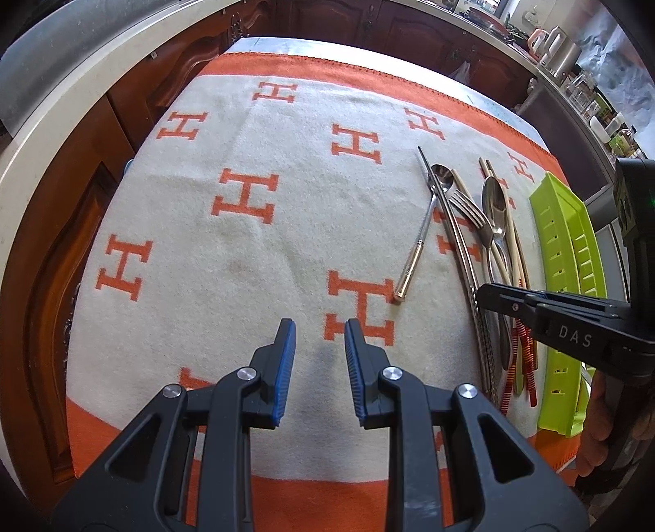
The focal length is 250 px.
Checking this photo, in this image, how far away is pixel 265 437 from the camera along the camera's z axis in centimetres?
11.9

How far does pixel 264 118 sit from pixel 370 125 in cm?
10.6

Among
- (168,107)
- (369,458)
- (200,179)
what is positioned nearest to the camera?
(369,458)

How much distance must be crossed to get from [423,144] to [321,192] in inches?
5.40

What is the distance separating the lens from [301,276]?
16.1 cm

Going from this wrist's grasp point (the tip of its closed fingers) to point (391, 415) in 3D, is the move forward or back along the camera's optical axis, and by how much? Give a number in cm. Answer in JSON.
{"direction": "back", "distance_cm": 6.5}

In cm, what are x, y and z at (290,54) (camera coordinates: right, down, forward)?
(-4.6, -30.3, 28.6)

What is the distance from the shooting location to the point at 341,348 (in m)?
0.15

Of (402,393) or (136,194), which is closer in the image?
(402,393)

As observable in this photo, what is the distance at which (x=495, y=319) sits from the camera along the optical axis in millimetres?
168

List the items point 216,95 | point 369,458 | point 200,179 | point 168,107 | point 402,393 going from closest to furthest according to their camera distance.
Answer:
point 402,393, point 369,458, point 200,179, point 216,95, point 168,107

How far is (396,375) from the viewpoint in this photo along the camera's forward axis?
0.08 meters

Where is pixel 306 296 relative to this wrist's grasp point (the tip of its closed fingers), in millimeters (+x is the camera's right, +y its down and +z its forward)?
(-9, -10, 26)

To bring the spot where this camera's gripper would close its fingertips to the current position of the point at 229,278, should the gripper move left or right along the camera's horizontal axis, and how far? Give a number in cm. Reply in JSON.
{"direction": "left", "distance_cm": 5.8}

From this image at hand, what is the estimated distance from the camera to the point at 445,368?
5.87 inches

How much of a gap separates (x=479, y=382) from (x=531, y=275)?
0.13m

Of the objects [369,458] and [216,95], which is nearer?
[369,458]

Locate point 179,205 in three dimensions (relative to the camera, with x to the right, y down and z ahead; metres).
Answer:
(-0.106, -0.039, 0.167)

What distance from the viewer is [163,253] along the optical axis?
0.497ft

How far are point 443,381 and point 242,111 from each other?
0.29 m

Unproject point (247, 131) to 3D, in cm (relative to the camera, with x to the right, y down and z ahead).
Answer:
(-6.7, -11.5, 20.3)

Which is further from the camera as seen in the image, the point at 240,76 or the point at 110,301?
the point at 240,76

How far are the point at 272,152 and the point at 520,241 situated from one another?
264 mm

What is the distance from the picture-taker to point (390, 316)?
0.16 metres

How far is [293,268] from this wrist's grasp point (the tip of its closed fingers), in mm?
45

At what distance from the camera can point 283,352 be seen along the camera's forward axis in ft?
0.31

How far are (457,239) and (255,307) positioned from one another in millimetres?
161
